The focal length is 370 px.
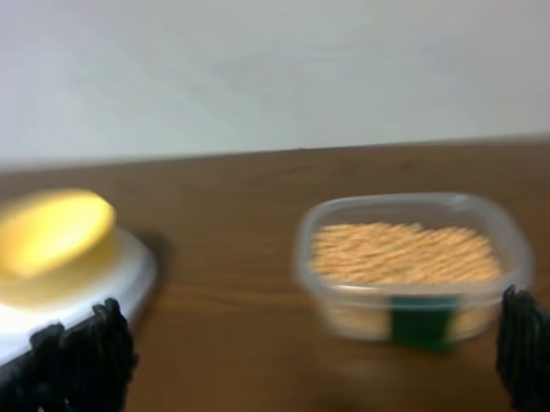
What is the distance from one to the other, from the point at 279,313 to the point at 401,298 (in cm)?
12.9

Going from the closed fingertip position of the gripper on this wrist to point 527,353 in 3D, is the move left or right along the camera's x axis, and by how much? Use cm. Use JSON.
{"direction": "right", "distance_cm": 5.0}

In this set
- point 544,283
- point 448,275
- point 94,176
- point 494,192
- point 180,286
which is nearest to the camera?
point 448,275

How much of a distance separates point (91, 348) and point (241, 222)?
380 millimetres

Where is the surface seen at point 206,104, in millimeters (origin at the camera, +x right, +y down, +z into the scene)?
(-107, -162, 602)

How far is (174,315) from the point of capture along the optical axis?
1.137 ft

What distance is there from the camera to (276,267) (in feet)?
1.240

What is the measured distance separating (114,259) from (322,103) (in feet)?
1.241

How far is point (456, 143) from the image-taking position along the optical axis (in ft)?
1.815

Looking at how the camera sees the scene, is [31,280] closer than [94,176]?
Yes

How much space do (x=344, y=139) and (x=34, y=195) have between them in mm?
506

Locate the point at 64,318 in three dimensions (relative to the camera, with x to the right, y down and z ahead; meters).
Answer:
(-0.168, 0.091, 0.312)

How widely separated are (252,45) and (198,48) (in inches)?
3.19

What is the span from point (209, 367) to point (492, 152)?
470 millimetres

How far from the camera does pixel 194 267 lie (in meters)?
0.401

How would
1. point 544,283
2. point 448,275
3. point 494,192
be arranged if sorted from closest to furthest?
point 448,275 < point 544,283 < point 494,192

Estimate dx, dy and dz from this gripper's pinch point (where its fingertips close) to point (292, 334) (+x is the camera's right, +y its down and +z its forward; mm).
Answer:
(7, 71, 209)

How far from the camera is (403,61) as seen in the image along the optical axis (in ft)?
1.719

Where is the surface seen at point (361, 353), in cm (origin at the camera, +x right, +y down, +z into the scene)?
(6.6, 11.2, 27.7)

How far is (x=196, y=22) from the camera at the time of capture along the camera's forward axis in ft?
1.771

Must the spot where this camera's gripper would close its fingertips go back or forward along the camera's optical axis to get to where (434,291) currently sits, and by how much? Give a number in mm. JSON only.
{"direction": "forward", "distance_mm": 131}

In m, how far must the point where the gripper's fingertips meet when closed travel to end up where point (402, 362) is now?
0.206

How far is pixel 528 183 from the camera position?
1.412 ft

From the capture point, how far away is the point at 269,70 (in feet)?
1.836

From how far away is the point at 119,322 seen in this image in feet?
0.306

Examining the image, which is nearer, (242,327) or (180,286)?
(242,327)
